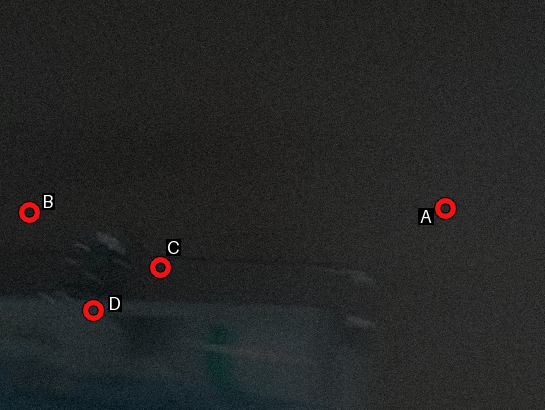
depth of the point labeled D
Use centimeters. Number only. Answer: 34.6
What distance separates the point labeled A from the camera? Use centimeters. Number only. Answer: 44.2
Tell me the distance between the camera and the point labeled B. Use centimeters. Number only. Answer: 47.2
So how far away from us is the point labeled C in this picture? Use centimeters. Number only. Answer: 43.2
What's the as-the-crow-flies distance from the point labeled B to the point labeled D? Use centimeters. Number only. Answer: 14.7
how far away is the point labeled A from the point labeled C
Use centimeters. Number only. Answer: 16.0
